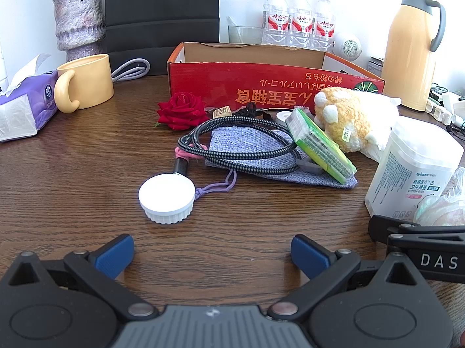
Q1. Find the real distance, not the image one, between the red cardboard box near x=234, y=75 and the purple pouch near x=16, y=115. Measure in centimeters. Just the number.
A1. 31.5

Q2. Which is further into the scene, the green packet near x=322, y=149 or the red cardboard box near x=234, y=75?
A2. red cardboard box

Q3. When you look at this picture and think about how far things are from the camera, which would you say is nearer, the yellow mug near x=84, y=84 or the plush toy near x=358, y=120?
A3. plush toy

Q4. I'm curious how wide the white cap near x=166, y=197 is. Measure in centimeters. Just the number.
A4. 4.0

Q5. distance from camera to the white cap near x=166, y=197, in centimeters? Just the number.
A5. 17.2

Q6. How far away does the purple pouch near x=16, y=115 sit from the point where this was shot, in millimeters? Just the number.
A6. 262

